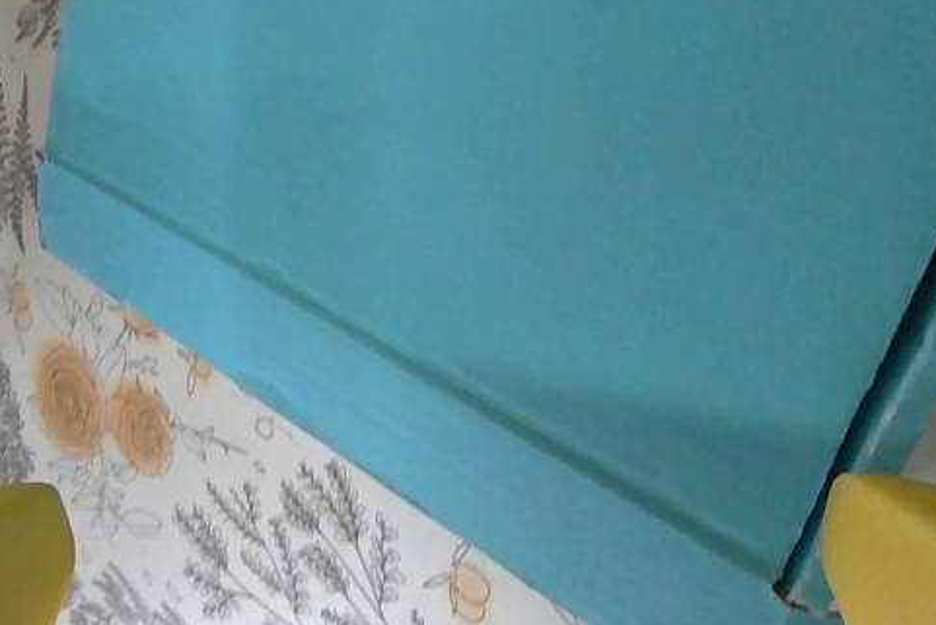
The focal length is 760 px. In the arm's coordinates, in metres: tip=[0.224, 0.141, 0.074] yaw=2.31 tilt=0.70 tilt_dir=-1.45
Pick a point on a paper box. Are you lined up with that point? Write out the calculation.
Paper box: at (588, 90)
Going straight down, the gripper lands at: (569, 434)
Gap right in the image ≈ 0.004 m
Gap up in the image ≈ 0.055 m
Image right, in the arm's axes = (cos(yaw), sin(yaw)) = (cos(2.31), sin(2.31)) = (-0.674, 0.739)
Image up, in the arm's axes = (-sin(yaw), cos(yaw)) = (-0.739, -0.674)
Move = gap right · image right + gap up · image up = 0.004 · (-0.674, 0.739) + 0.055 · (-0.739, -0.674) = (-0.043, -0.034) m
Target = tip + move = (0.224, 0.141) + (-0.043, -0.034) = (0.181, 0.107) m
Length of the move = √((-0.043)² + (-0.034)²) = 0.055 m
Lined up (within 0.02 m)? 0.055 ≥ 0.02, so no
